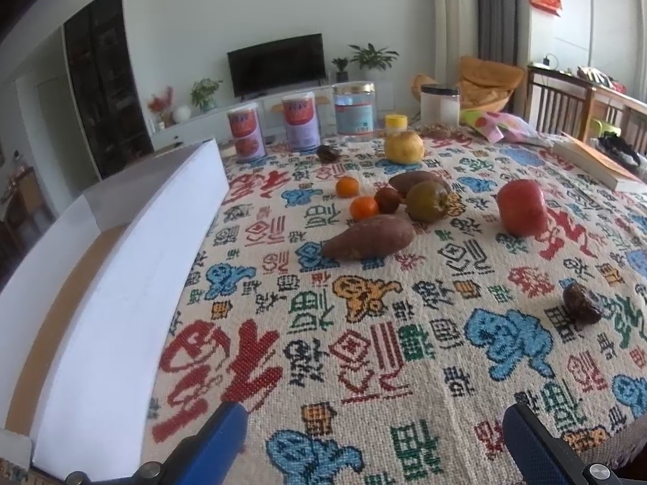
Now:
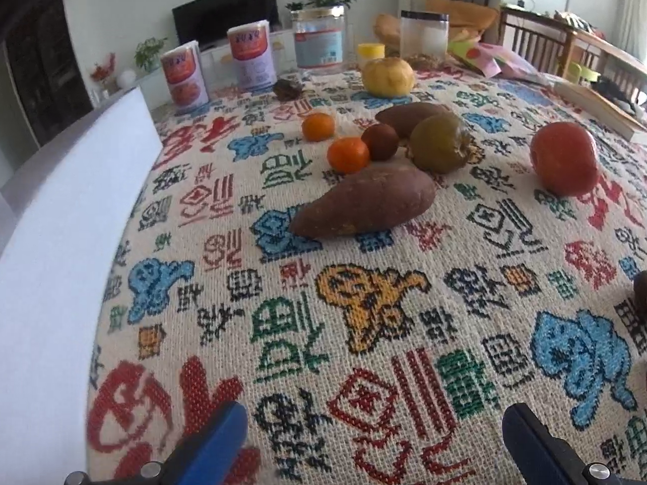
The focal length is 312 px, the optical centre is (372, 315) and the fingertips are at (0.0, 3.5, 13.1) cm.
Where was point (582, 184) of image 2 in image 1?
[533, 228]
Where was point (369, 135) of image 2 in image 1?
[379, 195]
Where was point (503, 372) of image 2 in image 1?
[441, 339]
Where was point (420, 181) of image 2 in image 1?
[402, 226]
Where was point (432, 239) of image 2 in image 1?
[410, 264]
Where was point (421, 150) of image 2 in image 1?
[411, 207]
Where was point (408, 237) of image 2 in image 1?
[394, 262]
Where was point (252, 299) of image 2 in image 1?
[292, 291]
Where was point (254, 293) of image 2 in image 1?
[294, 288]
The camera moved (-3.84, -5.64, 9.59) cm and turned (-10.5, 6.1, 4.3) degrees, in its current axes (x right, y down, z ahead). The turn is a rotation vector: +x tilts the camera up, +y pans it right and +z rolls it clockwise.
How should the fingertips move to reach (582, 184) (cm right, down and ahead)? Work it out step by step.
Match in image 1: (533, 228)
Lens distortion: too large to triangulate
Estimated depth ≈ 19.2 cm
Right of the camera ≈ 16.8 cm
Down from the camera ≈ -10.5 cm
Offset = (right, down, depth) − fingertips = (16.8, -10.5, 19.2) − (0.0, 3.5, 13.1) = (16.8, -14.0, 6.1) cm
Between the fingers? no
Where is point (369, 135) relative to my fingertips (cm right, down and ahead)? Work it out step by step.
Match in image 1: (379, 195)
Lens distortion: large, but it mostly cancels out here
Without the rotation = (379, 195) rotated by (10.5, -6.1, -4.3) degrees = (332, 124)
Shift in x = 332 − 369 = -37 px
Pixels from centre = 332 − 372 = -40 px
Depth = (focal length × move right − pixels from centre × move ahead) ÷ shift = (312 × (-3.84) − (-40) × 9.59) ÷ (-37) = (-1198.08 − (-383.6)) ÷ (-37) = -814.48 ÷ (-37) = 22.0 cm
Right of the camera ≈ -0.3 cm
Down from the camera ≈ -14.3 cm
Offset = (right, down, depth) − fingertips = (-0.3, -14.3, 22.0) − (0.0, 3.5, 13.1) = (-0.3, -17.8, 8.9) cm
Between the fingers? no
